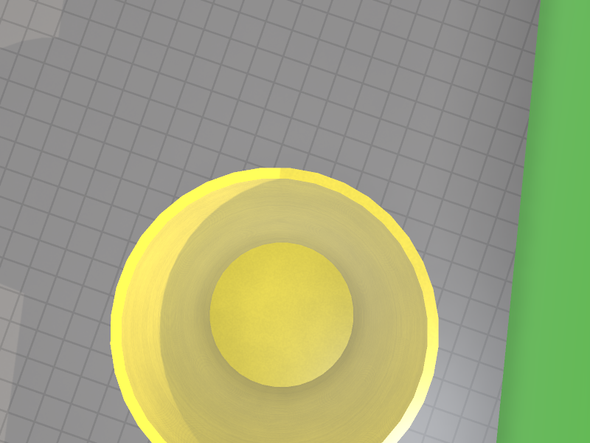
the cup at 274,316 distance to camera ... 35.4 cm
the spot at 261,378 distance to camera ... 35.2 cm
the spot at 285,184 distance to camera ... 25.5 cm
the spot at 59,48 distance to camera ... 36.5 cm
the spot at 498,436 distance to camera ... 35.3 cm
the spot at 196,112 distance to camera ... 36.3 cm
